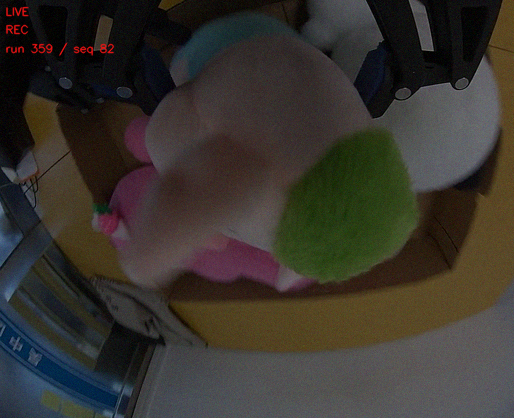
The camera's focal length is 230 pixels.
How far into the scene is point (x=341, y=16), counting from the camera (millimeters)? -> 112 mm
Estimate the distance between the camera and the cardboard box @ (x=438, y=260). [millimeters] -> 236 mm
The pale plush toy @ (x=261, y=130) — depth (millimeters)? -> 65 mm
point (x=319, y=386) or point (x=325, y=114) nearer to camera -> point (x=325, y=114)
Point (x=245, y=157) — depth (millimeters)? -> 65 mm
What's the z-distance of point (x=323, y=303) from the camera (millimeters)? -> 441 mm
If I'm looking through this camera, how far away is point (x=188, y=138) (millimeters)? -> 69 mm
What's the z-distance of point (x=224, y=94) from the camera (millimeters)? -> 66 mm
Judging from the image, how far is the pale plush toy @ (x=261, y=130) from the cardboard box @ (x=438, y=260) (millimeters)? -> 318 mm
